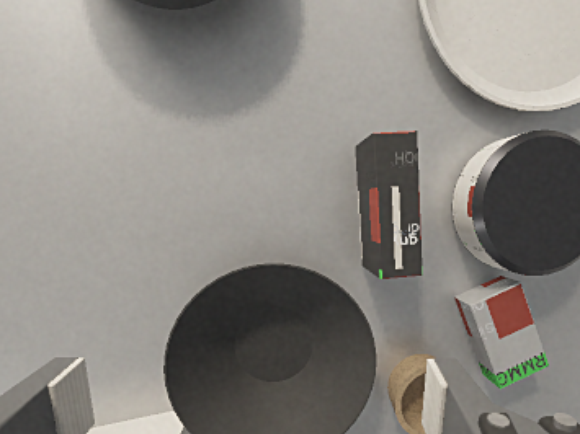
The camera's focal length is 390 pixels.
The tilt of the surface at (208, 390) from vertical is 43 degrees.
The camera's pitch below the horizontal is 88 degrees.
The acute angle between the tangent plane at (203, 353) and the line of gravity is 44 degrees.
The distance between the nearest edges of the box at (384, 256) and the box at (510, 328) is 5 cm.
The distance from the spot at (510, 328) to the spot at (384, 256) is 10 cm.
